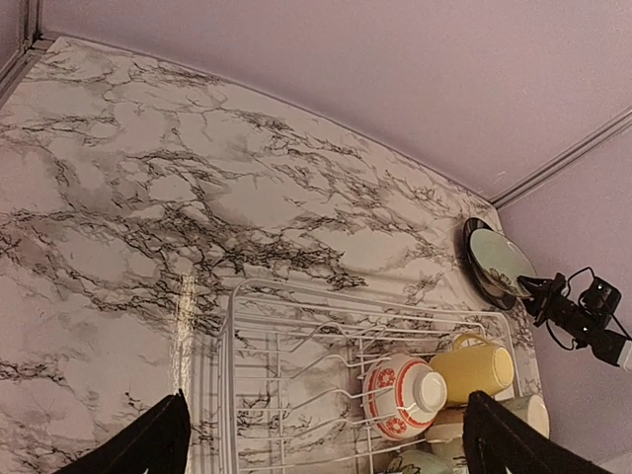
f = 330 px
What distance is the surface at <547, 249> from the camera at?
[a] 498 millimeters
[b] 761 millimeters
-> b
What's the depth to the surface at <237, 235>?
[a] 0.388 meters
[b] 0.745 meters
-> a
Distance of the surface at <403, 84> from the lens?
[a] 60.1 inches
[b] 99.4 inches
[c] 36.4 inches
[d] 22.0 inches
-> d
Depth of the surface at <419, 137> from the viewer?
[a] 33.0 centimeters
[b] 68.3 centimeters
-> b
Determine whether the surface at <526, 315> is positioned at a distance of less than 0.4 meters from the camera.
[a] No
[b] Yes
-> a
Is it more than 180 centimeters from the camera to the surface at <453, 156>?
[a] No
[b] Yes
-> a
